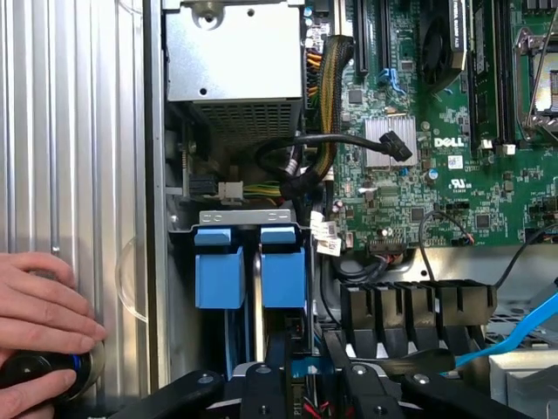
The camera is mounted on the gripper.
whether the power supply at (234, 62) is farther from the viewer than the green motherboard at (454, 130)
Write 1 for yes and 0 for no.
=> 0
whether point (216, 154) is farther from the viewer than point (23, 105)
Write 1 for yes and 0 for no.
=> 0
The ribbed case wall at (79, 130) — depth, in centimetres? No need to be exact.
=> roughly 33 centimetres
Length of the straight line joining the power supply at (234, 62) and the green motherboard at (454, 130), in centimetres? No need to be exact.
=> roughly 23 centimetres
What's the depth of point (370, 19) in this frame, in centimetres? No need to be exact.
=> roughly 31 centimetres
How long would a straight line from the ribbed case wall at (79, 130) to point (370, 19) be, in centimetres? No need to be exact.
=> roughly 29 centimetres
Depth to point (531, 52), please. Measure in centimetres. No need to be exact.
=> roughly 31 centimetres
